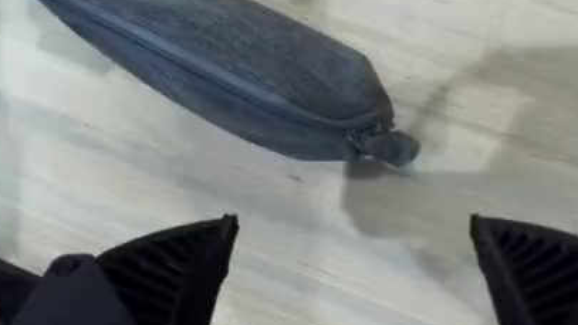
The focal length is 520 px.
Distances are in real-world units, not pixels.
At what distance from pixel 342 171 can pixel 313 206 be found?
3.6 centimetres

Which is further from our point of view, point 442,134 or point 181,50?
point 442,134

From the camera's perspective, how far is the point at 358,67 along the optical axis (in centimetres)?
33.9

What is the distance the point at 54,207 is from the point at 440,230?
0.328 m

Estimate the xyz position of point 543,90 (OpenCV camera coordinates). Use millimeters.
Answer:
(167, -48, 327)

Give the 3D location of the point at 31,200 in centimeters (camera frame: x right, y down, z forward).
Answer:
(-22.1, 3.4, 47.8)

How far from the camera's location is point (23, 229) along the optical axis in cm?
48.6

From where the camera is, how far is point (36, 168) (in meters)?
0.471

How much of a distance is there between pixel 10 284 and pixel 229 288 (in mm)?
204

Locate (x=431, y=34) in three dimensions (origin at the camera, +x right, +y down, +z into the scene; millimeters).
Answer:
(96, -87, 346)

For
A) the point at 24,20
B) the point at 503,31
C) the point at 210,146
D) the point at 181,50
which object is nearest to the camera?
the point at 181,50

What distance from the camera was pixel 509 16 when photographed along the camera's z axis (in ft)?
1.076

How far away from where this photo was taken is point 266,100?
295 millimetres

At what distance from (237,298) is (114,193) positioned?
0.443 feet

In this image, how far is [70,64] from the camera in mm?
444

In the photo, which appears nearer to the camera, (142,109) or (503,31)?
(503,31)

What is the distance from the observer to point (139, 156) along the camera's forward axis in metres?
0.436

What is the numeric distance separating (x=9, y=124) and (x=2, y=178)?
0.162 ft

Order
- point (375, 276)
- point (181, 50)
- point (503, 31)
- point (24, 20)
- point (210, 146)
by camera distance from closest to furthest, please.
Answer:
1. point (181, 50)
2. point (503, 31)
3. point (375, 276)
4. point (210, 146)
5. point (24, 20)

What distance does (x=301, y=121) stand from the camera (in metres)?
0.298

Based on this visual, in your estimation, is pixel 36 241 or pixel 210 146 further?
pixel 36 241

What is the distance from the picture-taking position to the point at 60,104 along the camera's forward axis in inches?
17.84
